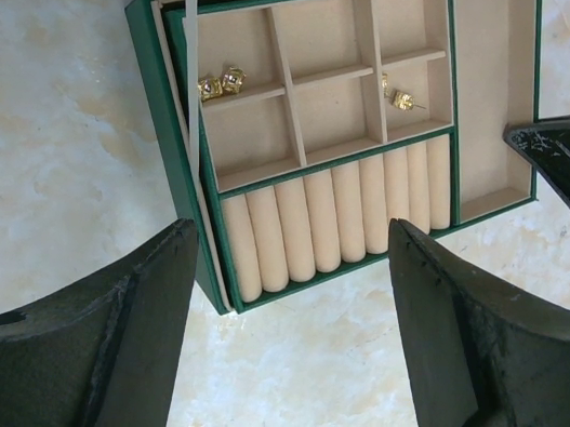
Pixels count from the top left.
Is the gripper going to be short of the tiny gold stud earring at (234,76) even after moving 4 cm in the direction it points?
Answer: Yes.
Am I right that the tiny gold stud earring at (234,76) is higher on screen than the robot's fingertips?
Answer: Yes.
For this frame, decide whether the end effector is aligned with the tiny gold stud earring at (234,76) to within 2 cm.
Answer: No.
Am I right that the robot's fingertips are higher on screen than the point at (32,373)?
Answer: Yes.
